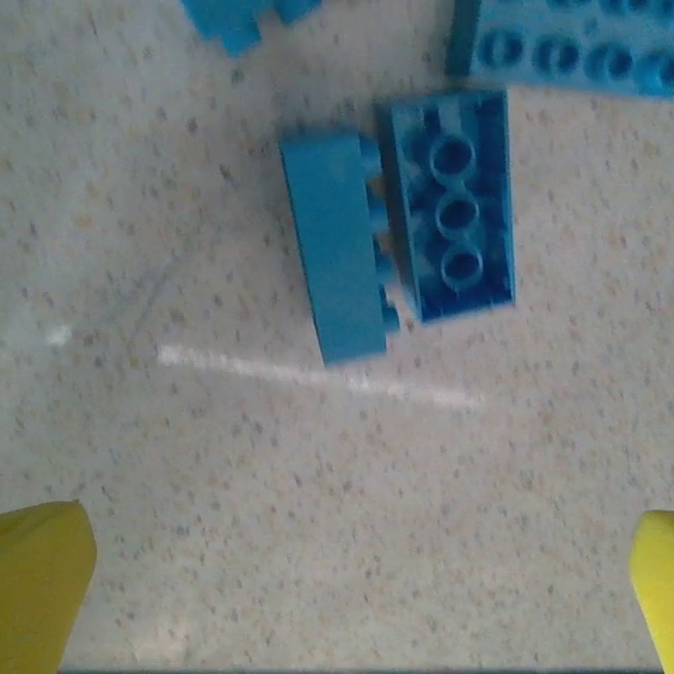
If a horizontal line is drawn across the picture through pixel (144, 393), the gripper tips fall below it.
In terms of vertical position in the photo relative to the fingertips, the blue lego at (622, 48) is further up.
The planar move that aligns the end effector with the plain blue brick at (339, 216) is 0.6 centimeters to the left and 3.6 centimeters up.
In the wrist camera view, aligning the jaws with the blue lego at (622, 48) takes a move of 6.9 centimeters to the right and 7.6 centimeters up.
